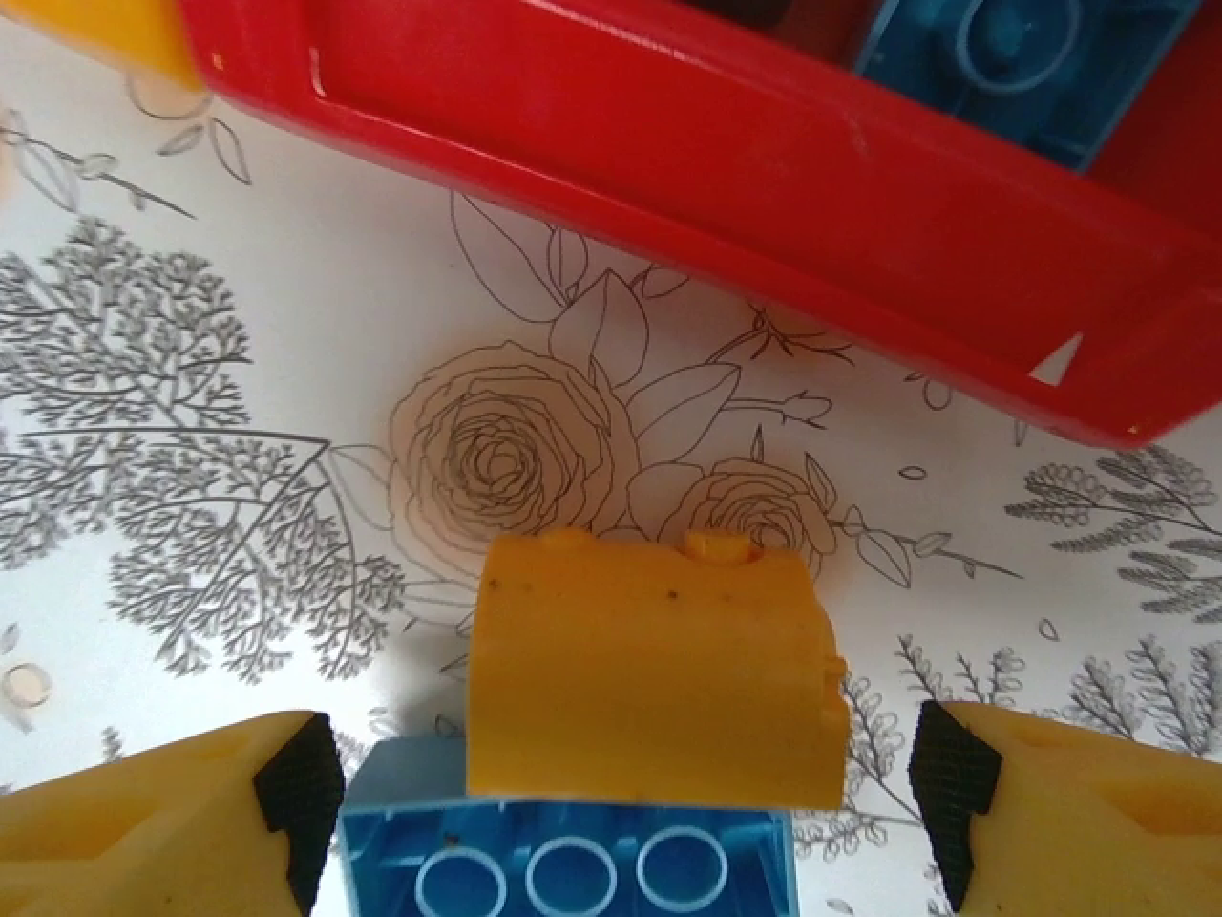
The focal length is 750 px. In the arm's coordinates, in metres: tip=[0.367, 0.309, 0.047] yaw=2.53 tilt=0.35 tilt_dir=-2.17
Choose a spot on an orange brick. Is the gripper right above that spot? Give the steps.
Orange brick: pixel (653, 665)
Going straight down, the gripper lands at: (626, 742)
Error right in the image ≈ 0.004 m
Error up in the image ≈ 0.010 m
Image right, in the arm's axes = (cos(yaw), sin(yaw)) = (cos(2.53), sin(2.53)) = (-0.819, 0.574)
Image up, in the arm's axes = (-sin(yaw), cos(yaw)) = (-0.574, -0.819)
Move = error right * image right + error up * image up = 0.004 * (-0.819, 0.574) + 0.010 * (-0.574, -0.819) = (-0.009, -0.006) m
New position = tip + move = (0.367, 0.309) + (-0.009, -0.006) = (0.358, 0.303) m
Distance to move = sqrt((-0.009)^2 + (-0.006)^2) = 0.011 m
Lined up (within 0.02 m)? 0.011 < 0.02, so yes
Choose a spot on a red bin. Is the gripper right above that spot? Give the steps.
Red bin: pixel (631, 155)
Going straight down, the gripper lands at: (626, 742)
Error right in the image ≈ 0.002 m
Error up in the image ≈ 0.069 m
Image right, in the arm's axes = (cos(yaw), sin(yaw)) = (cos(2.53), sin(2.53)) = (-0.819, 0.574)
Image up, in the arm's axes = (-sin(yaw), cos(yaw)) = (-0.574, -0.819)
Move = error right * image right + error up * image up = 0.002 * (-0.819, 0.574) + 0.069 * (-0.574, -0.819) = (-0.041, -0.055) m
New position = tip + move = (0.367, 0.309) + (-0.041, -0.055) = (0.326, 0.254) m
Distance to move = sqrt((-0.041)^2 + (-0.055)^2) = 0.069 m
Lined up (within 0.02 m)? 0.069 >= 0.02, so no
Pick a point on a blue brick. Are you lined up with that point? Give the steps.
Blue brick: pixel (568, 866)
Going straight down, the gripper lands at: (626, 742)
Error right in the image ≈ -0.009 m
Error up in the image ≈ -0.024 m
Image right, in the arm's axes = (cos(yaw), sin(yaw)) = (cos(2.53), sin(2.53)) = (-0.819, 0.574)
Image up, in the arm's axes = (-sin(yaw), cos(yaw)) = (-0.574, -0.819)
Move = error right * image right + error up * image up = -0.009 * (-0.819, 0.574) + (-0.024) * (-0.574, -0.819) = (0.021, 0.014) m
New position = tip + move = (0.367, 0.309) + (0.021, 0.014) = (0.388, 0.323) m
Distance to move = sqrt(0.021^2 + 0.014^2) = 0.025 m
Lined up (within 0.02 m)? 0.025 >= 0.02, so no
